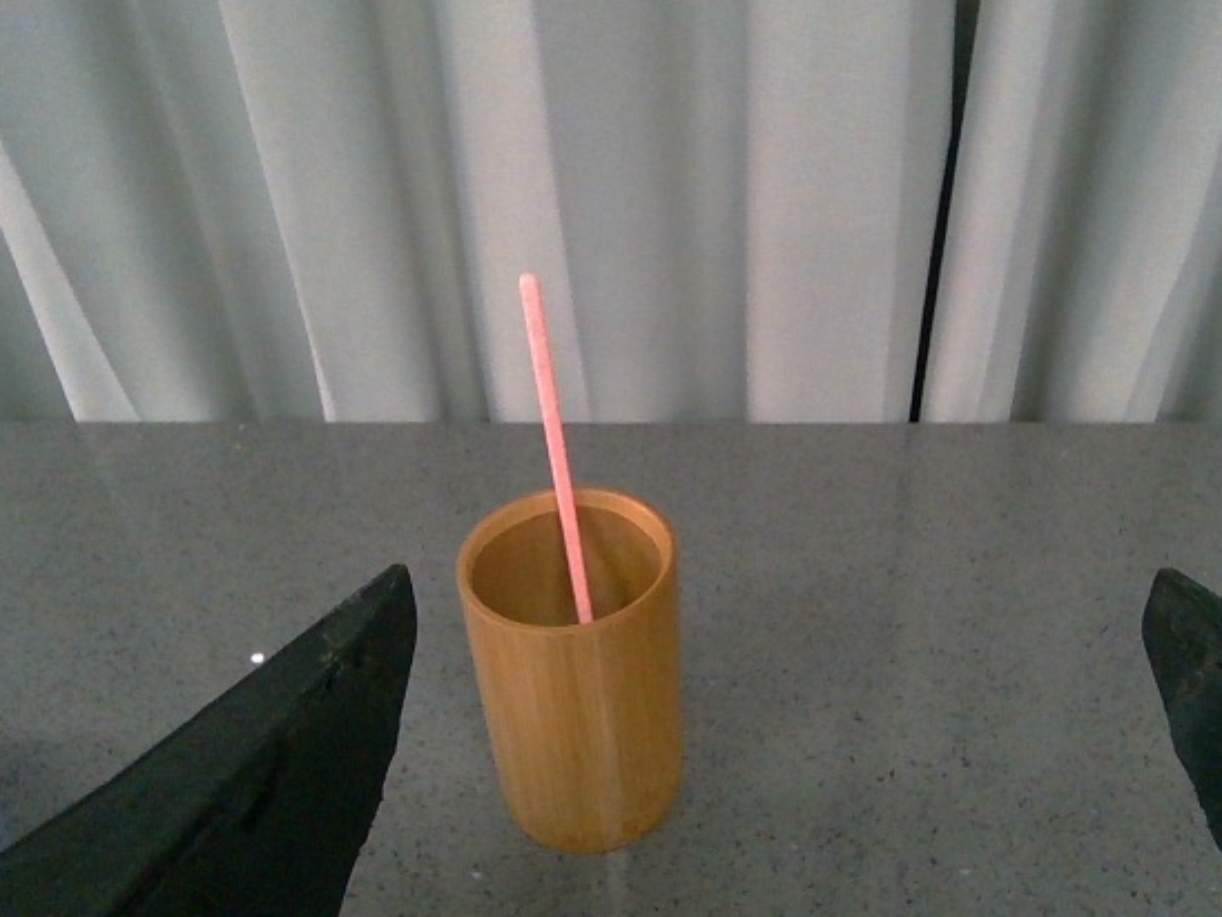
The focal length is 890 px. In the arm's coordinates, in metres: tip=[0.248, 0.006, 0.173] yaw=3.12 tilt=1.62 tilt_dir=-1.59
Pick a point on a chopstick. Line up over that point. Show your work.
Chopstick: at (558, 449)
Spot straight below the gripper: below the picture
Gap right in the picture ≈ -0.064 m
Gap up in the picture ≈ 0.227 m
Picture right, in the arm's axes = (cos(yaw), sin(yaw)) = (cos(3.12), sin(3.12)) = (-1.000, 0.022)
Picture up, in the arm's axes = (-sin(yaw), cos(yaw)) = (-0.022, -1.000)
Move = gap right × picture right + gap up × picture up = -0.064 × (-1.000, 0.022) + 0.227 × (-0.022, -1.000) = (0.059, -0.228) m
Goal = tip + move = (0.248, 0.006) + (0.059, -0.228) = (0.307, -0.222) m
Length of the move = √(0.059² + (-0.228)²) = 0.236 m
Already lined up (within 0.02 m)? 0.236 ≥ 0.02, so no
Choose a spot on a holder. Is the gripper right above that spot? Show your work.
Holder: at (576, 706)
Spot straight below the gripper: below the picture
Gap right in the picture ≈ -0.053 m
Gap up in the picture ≈ 0.150 m
Picture right, in the arm's axes = (cos(yaw), sin(yaw)) = (cos(3.12), sin(3.12)) = (-1.000, 0.022)
Picture up, in the arm's axes = (-sin(yaw), cos(yaw)) = (-0.022, -1.000)
Move = gap right × picture right + gap up × picture up = -0.053 × (-1.000, 0.022) + 0.150 × (-0.022, -1.000) = (0.050, -0.151) m
Goal = tip + move = (0.248, 0.006) + (0.050, -0.151) = (0.298, -0.145) m
Length of the move = √(0.050² + (-0.151)²) = 0.159 m
Lined up (within 0.02 m)? 0.159 ≥ 0.02, so no
